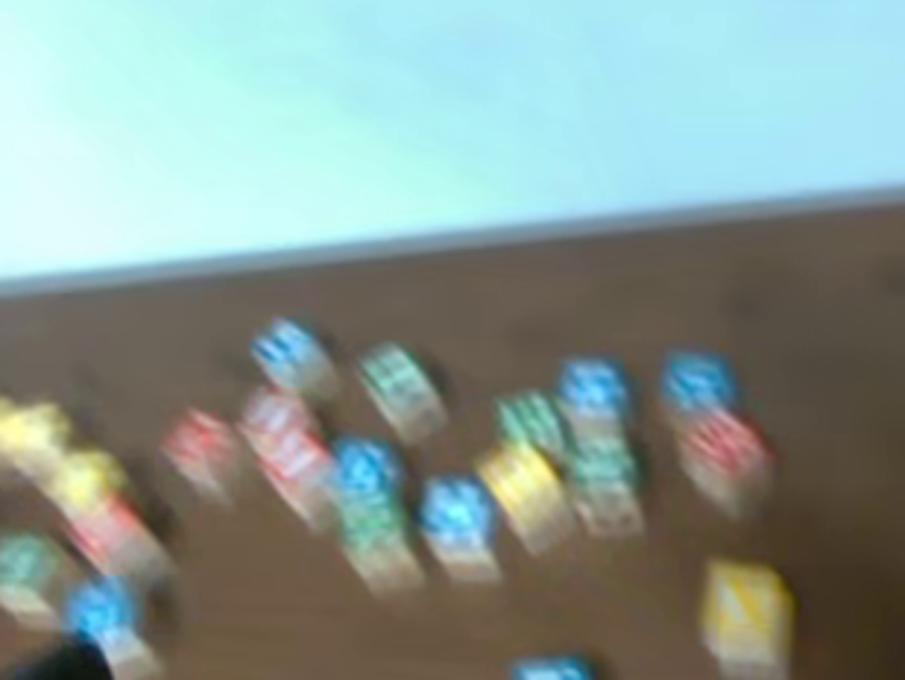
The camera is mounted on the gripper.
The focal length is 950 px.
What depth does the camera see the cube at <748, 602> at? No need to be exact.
42 centimetres.
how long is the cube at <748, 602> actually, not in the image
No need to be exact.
5 centimetres.
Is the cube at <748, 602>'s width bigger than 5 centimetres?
No.
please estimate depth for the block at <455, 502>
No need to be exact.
48 centimetres.
